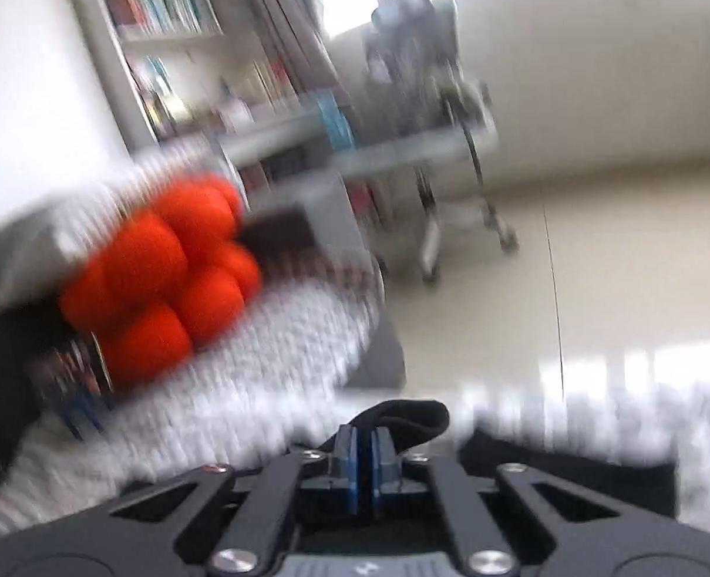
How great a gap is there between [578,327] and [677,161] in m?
1.40

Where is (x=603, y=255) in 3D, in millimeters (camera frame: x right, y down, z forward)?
(802, -123, 1251)

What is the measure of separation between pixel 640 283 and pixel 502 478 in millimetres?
1240

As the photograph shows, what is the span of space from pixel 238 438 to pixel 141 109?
129.5cm

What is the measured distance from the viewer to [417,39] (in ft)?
4.79

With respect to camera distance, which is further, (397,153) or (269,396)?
(397,153)

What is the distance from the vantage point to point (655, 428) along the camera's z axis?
8.94 inches

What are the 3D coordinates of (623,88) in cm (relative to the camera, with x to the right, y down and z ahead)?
(122.5, -96.5, 159.5)

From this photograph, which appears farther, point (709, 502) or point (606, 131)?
point (606, 131)

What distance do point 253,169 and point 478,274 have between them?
940 mm

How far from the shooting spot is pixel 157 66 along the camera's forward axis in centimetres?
131.4

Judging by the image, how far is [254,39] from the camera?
6.218ft

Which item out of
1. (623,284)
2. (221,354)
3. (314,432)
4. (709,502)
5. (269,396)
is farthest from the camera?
(623,284)

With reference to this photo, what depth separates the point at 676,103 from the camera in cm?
150.7

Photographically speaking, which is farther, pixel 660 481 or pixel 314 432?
pixel 314 432

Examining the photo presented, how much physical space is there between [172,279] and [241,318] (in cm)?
13.0

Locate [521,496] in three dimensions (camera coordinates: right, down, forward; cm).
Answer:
(3.0, 3.7, 6.9)

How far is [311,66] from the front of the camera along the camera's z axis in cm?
189.5

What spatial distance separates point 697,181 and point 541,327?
1.31 meters

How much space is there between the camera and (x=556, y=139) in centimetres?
184.9

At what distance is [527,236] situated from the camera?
1561 mm

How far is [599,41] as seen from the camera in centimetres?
153.7

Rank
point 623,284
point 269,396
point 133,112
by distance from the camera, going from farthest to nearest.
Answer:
point 133,112, point 623,284, point 269,396
